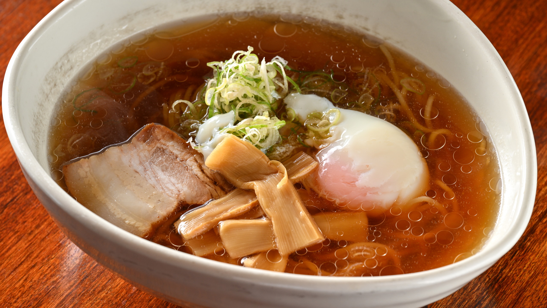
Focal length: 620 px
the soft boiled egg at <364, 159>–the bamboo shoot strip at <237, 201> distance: 5.5 cm
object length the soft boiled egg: 6.8 cm
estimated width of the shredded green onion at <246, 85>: 3.6 cm
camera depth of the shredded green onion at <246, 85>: 26.3 cm
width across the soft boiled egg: 3.9 cm
